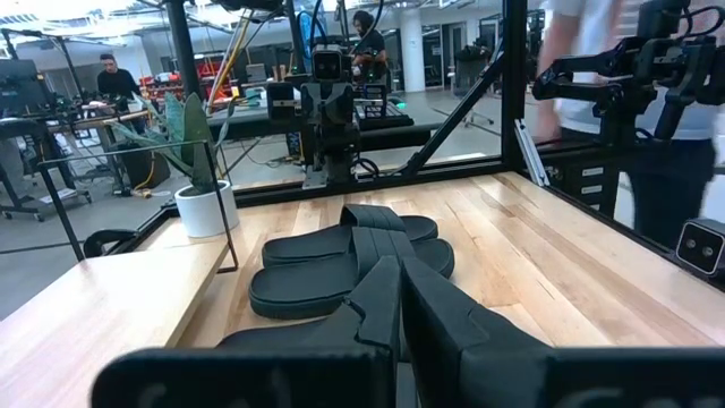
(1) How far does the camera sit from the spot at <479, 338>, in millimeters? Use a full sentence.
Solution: The spot at <479, 338> sits 60 millimeters from the camera.
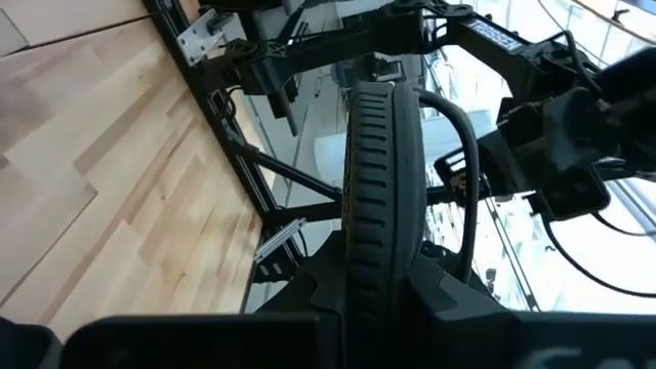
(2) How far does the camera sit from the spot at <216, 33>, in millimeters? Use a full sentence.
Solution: The spot at <216, 33> sits 600 millimeters from the camera.
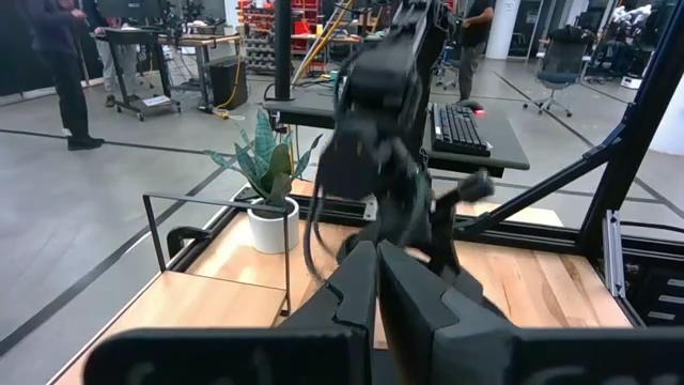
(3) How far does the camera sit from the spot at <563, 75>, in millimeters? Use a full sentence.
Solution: The spot at <563, 75> sits 4114 millimeters from the camera.
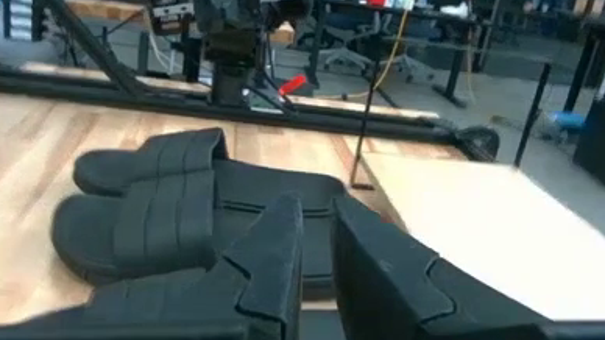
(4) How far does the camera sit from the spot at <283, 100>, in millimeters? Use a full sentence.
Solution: The spot at <283, 100> sits 804 millimeters from the camera.
